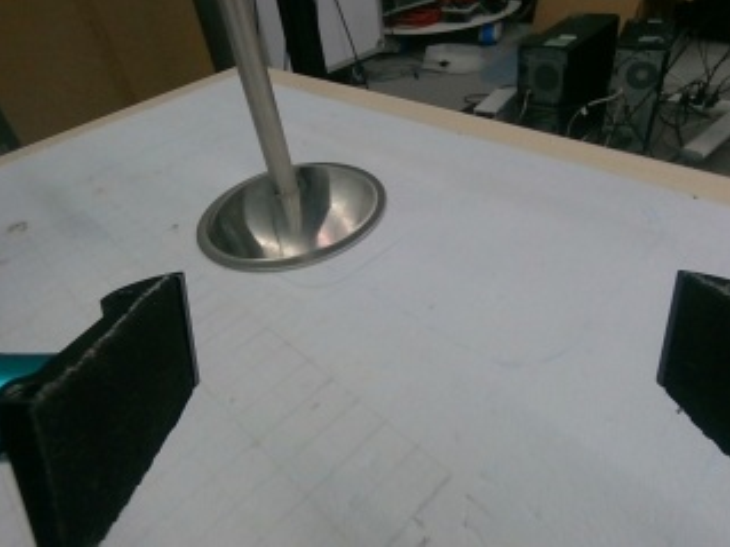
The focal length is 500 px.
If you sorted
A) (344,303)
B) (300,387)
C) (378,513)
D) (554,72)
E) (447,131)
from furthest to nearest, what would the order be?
(554,72) > (447,131) > (344,303) > (300,387) > (378,513)

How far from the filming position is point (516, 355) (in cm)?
24.9

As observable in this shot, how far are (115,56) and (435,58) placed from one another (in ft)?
5.231

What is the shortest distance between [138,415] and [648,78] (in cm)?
177.4

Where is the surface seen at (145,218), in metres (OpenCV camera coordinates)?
(-0.183, -0.046, 0.417)

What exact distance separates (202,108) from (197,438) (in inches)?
18.84

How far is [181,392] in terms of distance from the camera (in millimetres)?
86

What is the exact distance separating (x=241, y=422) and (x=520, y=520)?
0.437ft

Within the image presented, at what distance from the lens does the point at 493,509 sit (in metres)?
0.193

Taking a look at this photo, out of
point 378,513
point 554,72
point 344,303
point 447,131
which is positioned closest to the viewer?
point 378,513

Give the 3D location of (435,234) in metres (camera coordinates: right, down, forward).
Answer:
(0.048, -0.026, 0.338)

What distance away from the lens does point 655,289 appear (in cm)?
27.0

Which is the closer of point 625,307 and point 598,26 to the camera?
point 625,307

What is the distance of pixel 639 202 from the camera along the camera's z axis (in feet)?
1.093

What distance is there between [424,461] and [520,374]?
0.065 meters

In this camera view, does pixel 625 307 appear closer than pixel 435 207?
Yes

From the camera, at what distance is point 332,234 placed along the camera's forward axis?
1.143 ft

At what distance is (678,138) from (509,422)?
1.832 m

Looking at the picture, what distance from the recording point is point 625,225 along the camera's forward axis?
1.039 feet

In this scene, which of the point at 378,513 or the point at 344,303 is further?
the point at 344,303

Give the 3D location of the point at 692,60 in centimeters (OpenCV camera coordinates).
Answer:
(148.9, -96.8, 221.6)

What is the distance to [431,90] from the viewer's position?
7.815 ft

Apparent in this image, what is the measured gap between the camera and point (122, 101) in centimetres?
183.9
